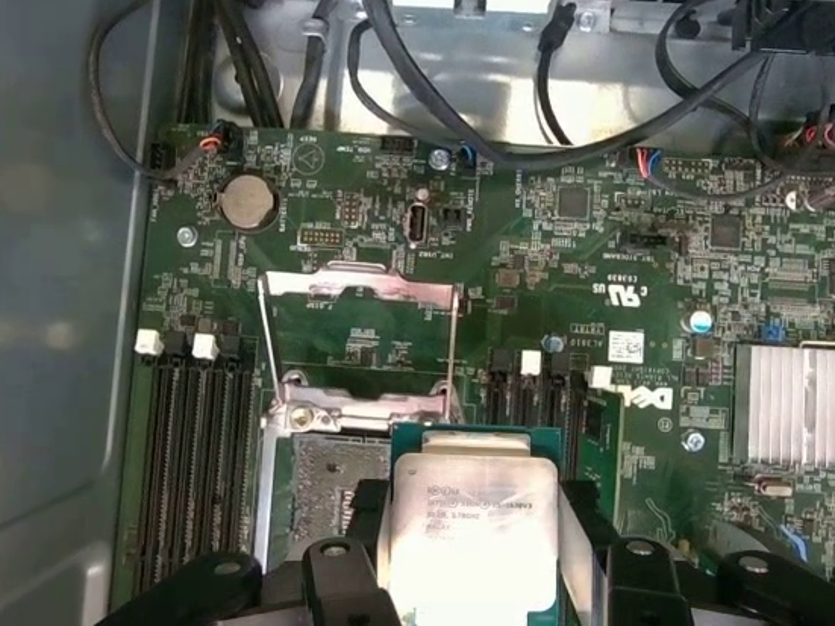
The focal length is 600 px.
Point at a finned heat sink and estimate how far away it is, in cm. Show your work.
Location: (800, 405)
Edges: (801, 468), (806, 348)
Span in the image = √((806 - 801)² + (468 - 348)²) = 120 px
Real span ≈ 4.2 cm
Distance = focal length × real span / span in the image = 600 × 4.2 / 120 = 21.0 cm
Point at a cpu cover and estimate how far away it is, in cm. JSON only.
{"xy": [358, 285], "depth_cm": 22.7}
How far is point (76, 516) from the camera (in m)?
0.20
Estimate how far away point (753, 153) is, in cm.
24.0
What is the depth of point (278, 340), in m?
0.23
